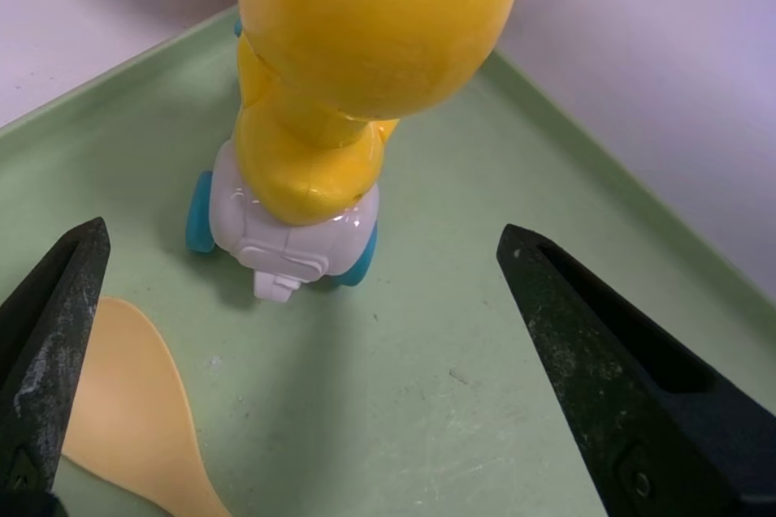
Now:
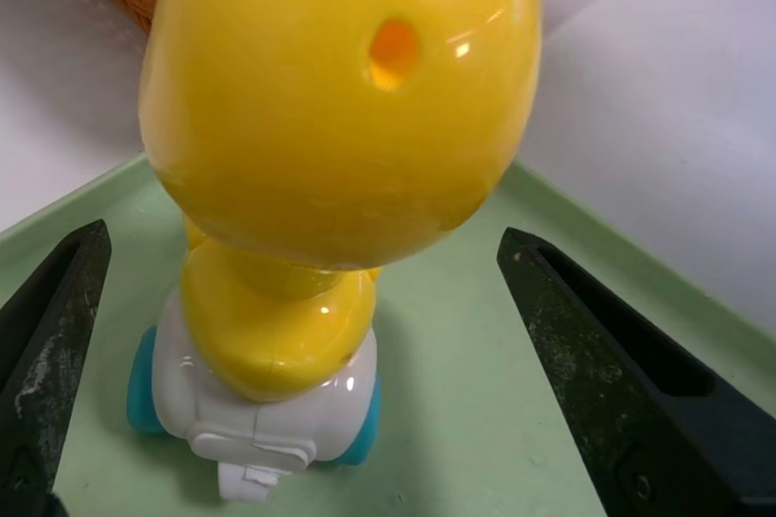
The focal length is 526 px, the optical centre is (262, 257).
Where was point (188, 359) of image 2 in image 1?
[240, 191]
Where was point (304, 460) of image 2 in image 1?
[319, 272]
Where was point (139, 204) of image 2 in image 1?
[184, 76]
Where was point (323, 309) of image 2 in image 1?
[346, 157]
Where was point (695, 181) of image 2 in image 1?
[664, 97]
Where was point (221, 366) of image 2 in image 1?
[267, 194]
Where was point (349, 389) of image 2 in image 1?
[356, 225]
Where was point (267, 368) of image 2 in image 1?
[304, 193]
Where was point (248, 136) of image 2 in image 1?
[330, 14]
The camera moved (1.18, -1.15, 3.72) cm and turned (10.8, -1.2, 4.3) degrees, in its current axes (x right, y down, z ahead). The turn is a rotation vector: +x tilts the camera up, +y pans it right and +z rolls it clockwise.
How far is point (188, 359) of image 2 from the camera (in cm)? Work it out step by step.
Same point in image 1: (240, 191)
Lens distortion: small
With the camera's turn undone = (240, 191) rotated by (-10.8, 1.2, -4.3) degrees = (250, 292)
Disparity in y = 292 − 359 = -67 px
Pixels from centre = 292 − 257 = 35 px
Depth = (focal length × move down − pixels from centre × move ahead) / disparity = (526 × (-1.15) − 35 × 3.72) / (-67) = (-604.9 − 130.2) / (-67) = -735.1 / (-67) = 11.0 cm
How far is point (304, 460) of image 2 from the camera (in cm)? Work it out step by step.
Same point in image 1: (319, 272)
Lens distortion: small
With the camera's turn undone = (319, 272) rotated by (-10.8, 1.2, -4.3) degrees = (336, 368)
Disparity in y = 368 − 460 = -92 px
Pixels from centre = 368 − 257 = 111 px
Depth = (focal length × move down − pixels from centre × move ahead) / disparity = (526 × (-1.15) − 111 × 3.72) / (-92) = (-604.9 − 412.92) / (-92) = -1017.82 / (-92) = 11.1 cm
